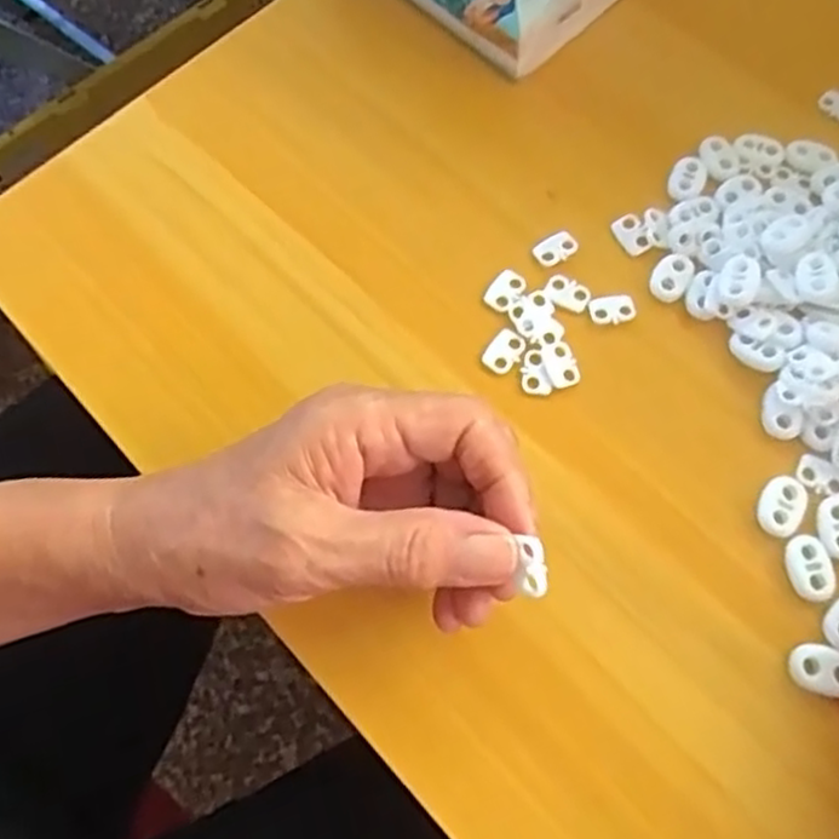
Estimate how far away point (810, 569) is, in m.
0.290
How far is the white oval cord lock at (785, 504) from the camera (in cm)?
30.2
